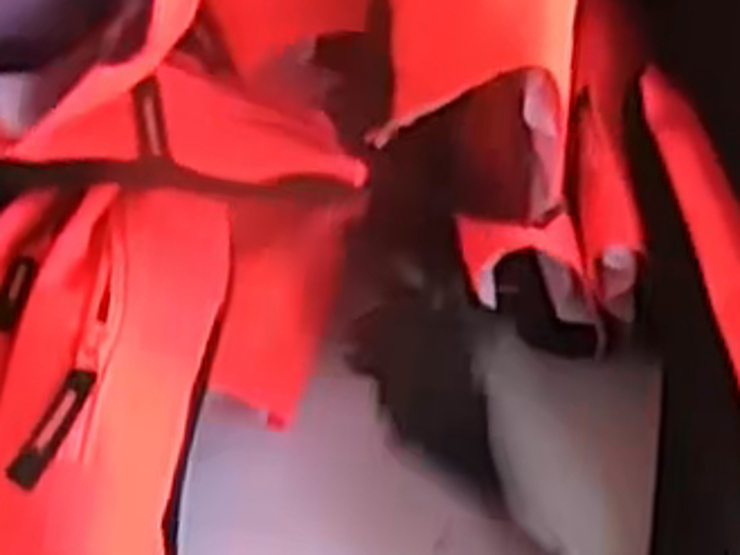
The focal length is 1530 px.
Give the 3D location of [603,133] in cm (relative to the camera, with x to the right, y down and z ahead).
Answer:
(9.3, -5.8, 62.2)

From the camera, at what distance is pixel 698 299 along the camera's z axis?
58.3 cm

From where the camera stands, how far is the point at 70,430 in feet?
1.714

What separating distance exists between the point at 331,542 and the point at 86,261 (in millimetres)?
143

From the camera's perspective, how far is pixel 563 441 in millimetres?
617

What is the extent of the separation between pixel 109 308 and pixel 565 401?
19.8 centimetres

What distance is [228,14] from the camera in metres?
0.631

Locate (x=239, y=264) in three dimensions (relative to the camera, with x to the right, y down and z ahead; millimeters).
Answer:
(-54, -6, 629)

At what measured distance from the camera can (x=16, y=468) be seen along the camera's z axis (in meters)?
0.516

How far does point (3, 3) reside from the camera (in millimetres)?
535

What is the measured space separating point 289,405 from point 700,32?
9.01 inches

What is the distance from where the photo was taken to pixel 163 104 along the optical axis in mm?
587

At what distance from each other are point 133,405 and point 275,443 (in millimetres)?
93

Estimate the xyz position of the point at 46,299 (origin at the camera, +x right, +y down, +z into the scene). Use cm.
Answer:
(-12.0, 0.8, 56.0)

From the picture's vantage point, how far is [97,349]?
0.537 m

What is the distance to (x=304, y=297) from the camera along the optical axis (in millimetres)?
642

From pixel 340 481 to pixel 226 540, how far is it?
52 millimetres

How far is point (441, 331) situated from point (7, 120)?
0.193 metres
